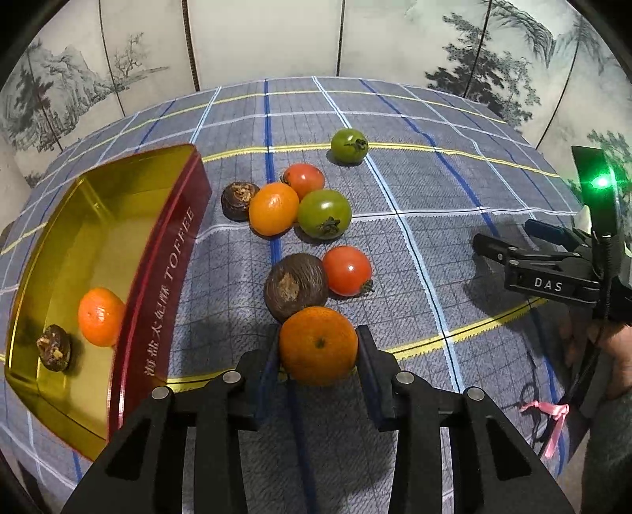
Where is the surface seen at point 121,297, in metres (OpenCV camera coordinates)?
(-0.156, 0.024, 0.146)

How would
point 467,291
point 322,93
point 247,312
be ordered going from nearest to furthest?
point 247,312 < point 467,291 < point 322,93

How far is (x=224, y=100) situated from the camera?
341 millimetres

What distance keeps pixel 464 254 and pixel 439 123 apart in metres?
0.284

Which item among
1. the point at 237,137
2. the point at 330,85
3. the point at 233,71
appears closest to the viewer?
the point at 237,137

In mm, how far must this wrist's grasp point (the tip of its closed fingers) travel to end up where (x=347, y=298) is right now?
35

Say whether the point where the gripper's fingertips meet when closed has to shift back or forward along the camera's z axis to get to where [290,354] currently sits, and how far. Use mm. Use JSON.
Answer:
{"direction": "back", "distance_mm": 32}

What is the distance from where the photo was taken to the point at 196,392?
70mm

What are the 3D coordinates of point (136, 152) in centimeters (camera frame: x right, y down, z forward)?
(-26.9, -17.2, 25.8)

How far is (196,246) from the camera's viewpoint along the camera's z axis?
0.566 ft

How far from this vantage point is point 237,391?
7.0 centimetres

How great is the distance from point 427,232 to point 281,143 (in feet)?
0.609

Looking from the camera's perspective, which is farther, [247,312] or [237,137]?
[237,137]

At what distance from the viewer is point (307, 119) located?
0.944 feet

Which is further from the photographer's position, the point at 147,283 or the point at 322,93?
the point at 322,93

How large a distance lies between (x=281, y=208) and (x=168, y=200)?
3.06 inches

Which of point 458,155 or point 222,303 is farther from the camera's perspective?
point 458,155

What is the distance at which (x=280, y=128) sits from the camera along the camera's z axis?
0.271 metres

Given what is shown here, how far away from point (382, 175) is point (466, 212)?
0.094m

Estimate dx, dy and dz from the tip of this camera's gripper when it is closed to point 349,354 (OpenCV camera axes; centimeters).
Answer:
(1.4, 0.2, -3.2)

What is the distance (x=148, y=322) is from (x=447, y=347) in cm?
18.5

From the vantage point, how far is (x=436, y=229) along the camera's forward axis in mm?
191

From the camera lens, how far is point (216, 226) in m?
0.180

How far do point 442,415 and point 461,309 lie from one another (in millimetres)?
115

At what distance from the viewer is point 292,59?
595 mm

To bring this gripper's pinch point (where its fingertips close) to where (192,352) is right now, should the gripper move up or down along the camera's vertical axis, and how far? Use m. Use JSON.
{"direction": "down", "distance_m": 0.019}

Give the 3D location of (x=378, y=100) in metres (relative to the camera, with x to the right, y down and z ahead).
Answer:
(0.111, -0.299, 0.351)
